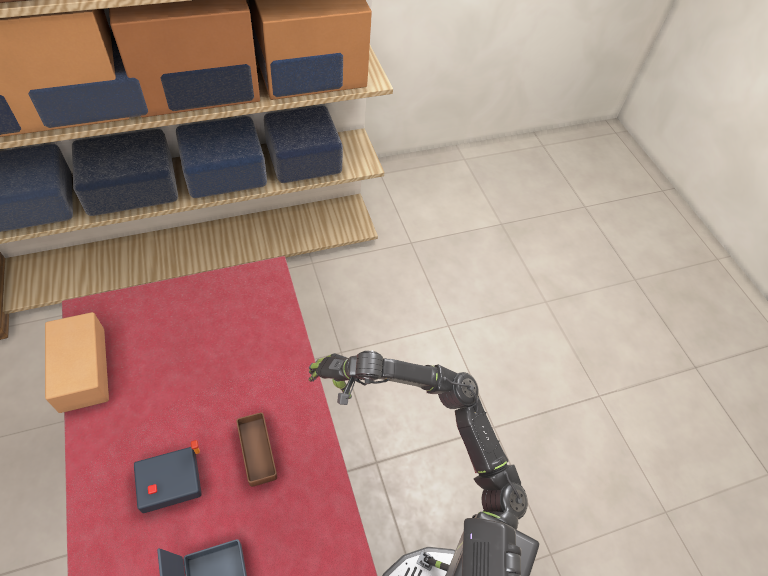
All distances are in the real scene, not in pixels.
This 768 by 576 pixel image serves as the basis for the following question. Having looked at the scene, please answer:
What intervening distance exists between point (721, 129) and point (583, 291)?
1.300 metres

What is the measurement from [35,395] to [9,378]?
0.558 ft

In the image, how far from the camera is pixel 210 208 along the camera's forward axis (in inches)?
128.56

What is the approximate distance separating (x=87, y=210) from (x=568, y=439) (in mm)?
2484

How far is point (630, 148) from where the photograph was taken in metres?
4.122

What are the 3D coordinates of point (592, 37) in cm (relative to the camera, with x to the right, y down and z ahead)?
(129.9, -156.1, 361.8)

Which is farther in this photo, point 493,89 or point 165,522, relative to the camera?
point 493,89

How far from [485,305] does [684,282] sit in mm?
1242

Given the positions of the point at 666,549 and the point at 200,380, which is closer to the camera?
the point at 200,380

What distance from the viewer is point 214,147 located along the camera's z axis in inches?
105.82

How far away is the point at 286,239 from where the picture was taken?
3.304 metres

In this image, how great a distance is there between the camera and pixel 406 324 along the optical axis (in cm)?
313.1

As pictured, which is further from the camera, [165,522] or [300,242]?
[300,242]

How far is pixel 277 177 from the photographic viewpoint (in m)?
2.831

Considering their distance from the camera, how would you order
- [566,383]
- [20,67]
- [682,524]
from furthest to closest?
[566,383], [682,524], [20,67]

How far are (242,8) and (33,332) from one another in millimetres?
1949

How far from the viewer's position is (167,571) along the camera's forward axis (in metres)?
1.533

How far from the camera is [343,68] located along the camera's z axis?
95.68 inches

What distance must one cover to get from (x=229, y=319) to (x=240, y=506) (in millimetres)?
692

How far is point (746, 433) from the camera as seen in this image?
291.2cm

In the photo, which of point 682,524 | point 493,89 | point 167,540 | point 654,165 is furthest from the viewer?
point 654,165

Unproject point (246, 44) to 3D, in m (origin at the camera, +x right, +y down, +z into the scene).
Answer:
(-0.523, -0.927, 2.210)

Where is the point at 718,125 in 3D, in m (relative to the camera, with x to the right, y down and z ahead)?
(2.005, -0.974, 3.480)
